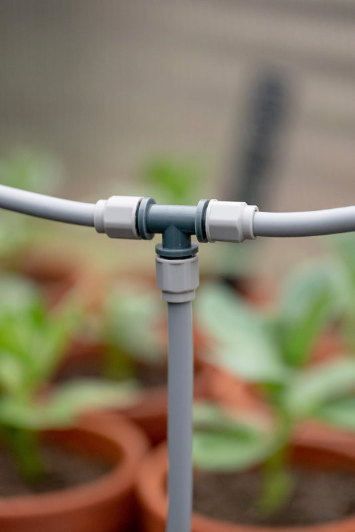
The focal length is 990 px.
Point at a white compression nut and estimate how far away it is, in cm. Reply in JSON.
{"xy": [230, 221], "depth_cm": 38.3}
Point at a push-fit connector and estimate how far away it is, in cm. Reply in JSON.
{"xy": [175, 221], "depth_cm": 39.0}
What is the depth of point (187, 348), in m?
0.400
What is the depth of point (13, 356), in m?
0.581
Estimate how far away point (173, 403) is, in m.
0.404
